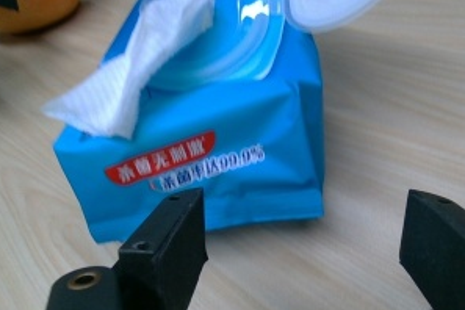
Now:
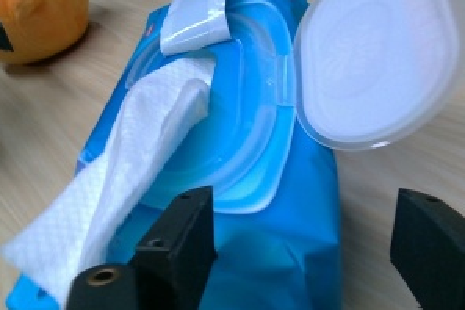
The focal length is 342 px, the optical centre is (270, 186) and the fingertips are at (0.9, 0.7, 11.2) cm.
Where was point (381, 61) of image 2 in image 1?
out of view
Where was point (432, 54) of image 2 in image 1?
out of view
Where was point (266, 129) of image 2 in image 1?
[262, 29]
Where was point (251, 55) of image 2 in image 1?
out of view
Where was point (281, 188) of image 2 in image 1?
[277, 63]
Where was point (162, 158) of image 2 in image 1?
[176, 47]
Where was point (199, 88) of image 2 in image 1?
out of view
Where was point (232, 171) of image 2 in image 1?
[235, 59]
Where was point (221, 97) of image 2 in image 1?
[223, 12]
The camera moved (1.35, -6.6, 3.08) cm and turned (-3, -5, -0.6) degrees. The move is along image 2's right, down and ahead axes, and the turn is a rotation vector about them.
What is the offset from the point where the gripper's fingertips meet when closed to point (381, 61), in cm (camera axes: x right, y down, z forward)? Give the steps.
Match in image 1: out of view, so can't triangulate
Depth ≈ 11.2 cm
Right of the camera = (x - centre x) · depth / focal length = (381 - 270) · 11.2 / 342 = 3.6 cm
Down from the camera = (y - centre y) · depth / focal length = (61 - 186) · 11.2 / 342 = -4.1 cm
Offset = (right, down, depth) - fingertips = (3.6, -4.1, 11.2) - (0.9, 0.7, 11.2) = (2.7, -4.8, 0.0) cm
Between the fingers? no
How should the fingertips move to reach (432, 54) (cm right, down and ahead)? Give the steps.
Match in image 1: out of view, so can't triangulate
Depth ≈ 10.2 cm
Right of the camera = (x - centre x) · depth / focal length = (432 - 270) · 10.2 / 342 = 4.8 cm
Down from the camera = (y - centre y) · depth / focal length = (54 - 186) · 10.2 / 342 = -3.9 cm
Offset = (right, down, depth) - fingertips = (4.8, -3.9, 10.2) - (0.9, 0.7, 11.2) = (3.9, -4.6, -1.0) cm
Between the fingers? no
